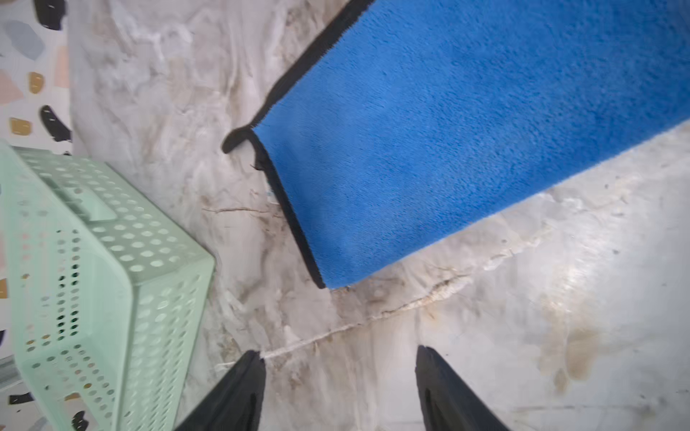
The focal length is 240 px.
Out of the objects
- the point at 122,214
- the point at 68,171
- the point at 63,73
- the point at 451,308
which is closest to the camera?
the point at 451,308

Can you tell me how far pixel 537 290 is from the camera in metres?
0.14

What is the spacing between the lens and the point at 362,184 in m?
0.17

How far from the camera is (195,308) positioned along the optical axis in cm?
25.3

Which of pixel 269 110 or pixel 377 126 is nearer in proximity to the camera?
pixel 377 126

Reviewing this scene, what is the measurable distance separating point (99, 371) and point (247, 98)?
1.560 feet

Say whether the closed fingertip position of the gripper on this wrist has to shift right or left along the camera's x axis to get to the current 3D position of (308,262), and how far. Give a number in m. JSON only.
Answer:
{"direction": "left", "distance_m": 0.027}

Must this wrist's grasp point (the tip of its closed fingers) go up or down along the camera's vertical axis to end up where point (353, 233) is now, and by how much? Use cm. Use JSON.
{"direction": "up", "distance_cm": 4.3}

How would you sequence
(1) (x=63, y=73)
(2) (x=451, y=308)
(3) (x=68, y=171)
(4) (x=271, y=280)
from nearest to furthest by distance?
(2) (x=451, y=308), (4) (x=271, y=280), (3) (x=68, y=171), (1) (x=63, y=73)

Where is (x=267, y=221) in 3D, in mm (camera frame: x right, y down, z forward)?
(-66, -1, 214)

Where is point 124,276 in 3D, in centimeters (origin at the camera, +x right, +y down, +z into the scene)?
(-16.3, 3.8, 18.1)

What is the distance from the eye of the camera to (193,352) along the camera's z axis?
0.29 meters

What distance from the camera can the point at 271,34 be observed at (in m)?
0.19

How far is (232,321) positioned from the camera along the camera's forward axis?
25.2 cm

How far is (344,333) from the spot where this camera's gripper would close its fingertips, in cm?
10.7

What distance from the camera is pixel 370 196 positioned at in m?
0.17

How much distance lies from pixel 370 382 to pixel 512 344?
10.6cm

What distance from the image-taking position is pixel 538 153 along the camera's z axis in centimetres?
12.7

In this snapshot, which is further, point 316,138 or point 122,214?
point 122,214

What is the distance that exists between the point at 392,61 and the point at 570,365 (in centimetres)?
19.7

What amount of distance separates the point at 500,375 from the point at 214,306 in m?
0.26

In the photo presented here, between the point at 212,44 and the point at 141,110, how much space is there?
0.12m

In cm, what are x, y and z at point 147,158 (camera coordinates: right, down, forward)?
(-21.9, -6.8, 27.3)

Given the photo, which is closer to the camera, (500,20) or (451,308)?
(500,20)

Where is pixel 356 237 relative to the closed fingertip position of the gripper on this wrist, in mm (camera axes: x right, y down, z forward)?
(11, -40, 81)

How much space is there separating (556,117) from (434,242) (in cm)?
8.7

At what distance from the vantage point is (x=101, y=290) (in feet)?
1.18
